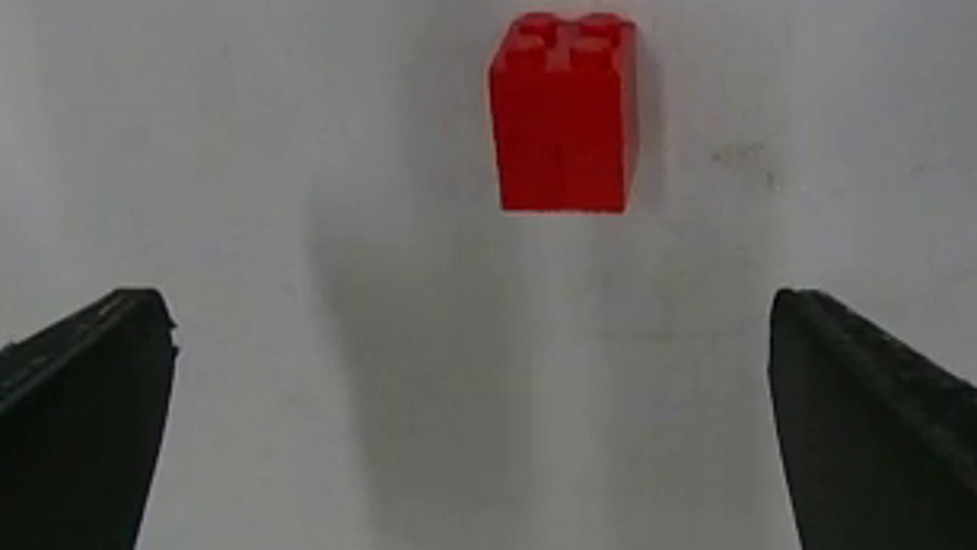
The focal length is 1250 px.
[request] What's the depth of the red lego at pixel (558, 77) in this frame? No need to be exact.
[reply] 15 cm.
